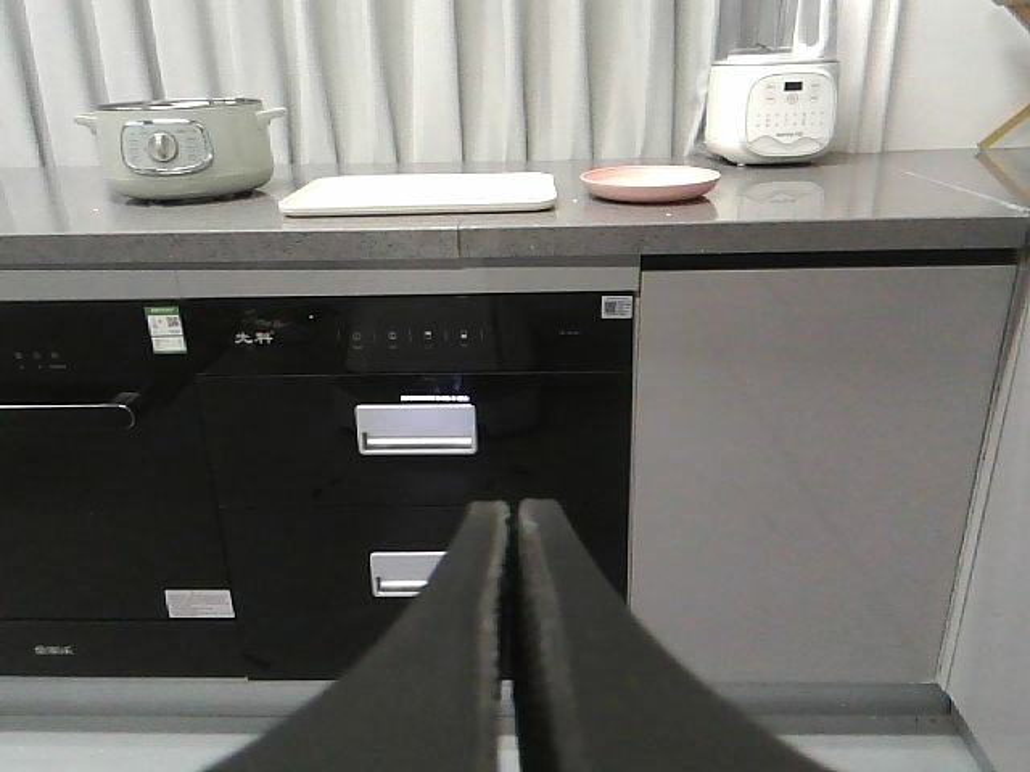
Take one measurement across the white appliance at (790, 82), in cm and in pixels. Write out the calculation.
True size ≈ 20.4 cm
Endpoints: (710, 82), (836, 82)
Size in pixels = 836 - 710 = 126 px
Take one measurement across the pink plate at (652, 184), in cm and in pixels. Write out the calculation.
True size ≈ 17.2 cm
Endpoints: (586, 184), (715, 184)
Size in pixels = 715 - 586 = 129 px
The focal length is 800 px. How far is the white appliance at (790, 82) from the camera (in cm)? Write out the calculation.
Distance from the camera = focal length * true size / size in pixels = 800 * 20.4 / 126 = 129.5 cm
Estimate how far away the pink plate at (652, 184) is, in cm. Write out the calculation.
Distance from the camera = focal length * true size / size in pixels = 800 * 17.2 / 129 = 106.7 cm
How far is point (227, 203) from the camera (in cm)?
116.3
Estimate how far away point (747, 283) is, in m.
0.996
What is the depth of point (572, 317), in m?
1.029
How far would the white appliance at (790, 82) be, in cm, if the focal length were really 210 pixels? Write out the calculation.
Distance from the camera = focal length * true size / size in pixels = 210 * 20.4 / 126 = 34.0 cm
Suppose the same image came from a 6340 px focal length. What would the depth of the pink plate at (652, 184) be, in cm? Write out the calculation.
Distance from the camera = focal length * true size / size in pixels = 6340 * 17.2 / 129 = 845.3 cm
